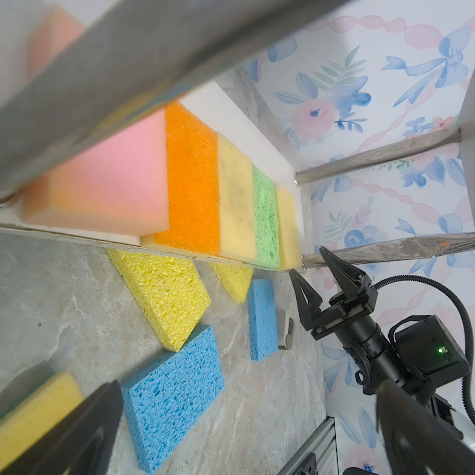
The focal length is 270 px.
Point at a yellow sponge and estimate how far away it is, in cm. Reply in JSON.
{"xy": [163, 281], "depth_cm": 26.7}
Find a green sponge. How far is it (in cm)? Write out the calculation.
Location: (266, 215)
Edges: (265, 266), (267, 177)
Span in pixels = sqrt((267 - 265)^2 + (266 - 177)^2) = 89 px
Actual span ≈ 11.2 cm
Depth = focal length * actual span / span in pixels = 270 * 11.2 / 89 = 34.0 cm
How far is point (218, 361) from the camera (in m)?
0.324
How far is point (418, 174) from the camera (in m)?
0.787
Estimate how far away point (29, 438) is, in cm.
15.7
